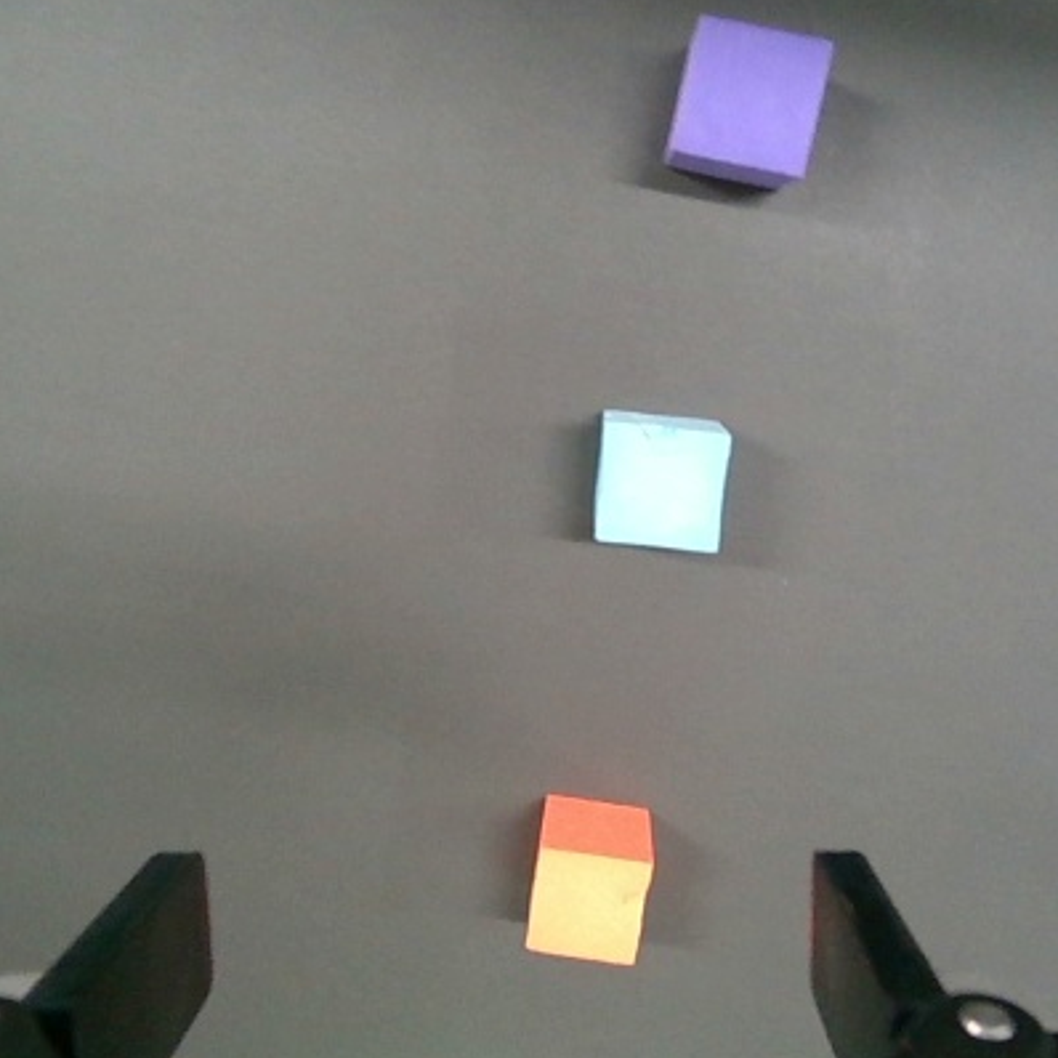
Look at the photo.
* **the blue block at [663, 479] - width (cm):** 6
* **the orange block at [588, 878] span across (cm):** 6
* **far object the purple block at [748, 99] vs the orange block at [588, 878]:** orange block
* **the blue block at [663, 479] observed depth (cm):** 50
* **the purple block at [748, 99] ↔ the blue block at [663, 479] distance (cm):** 18
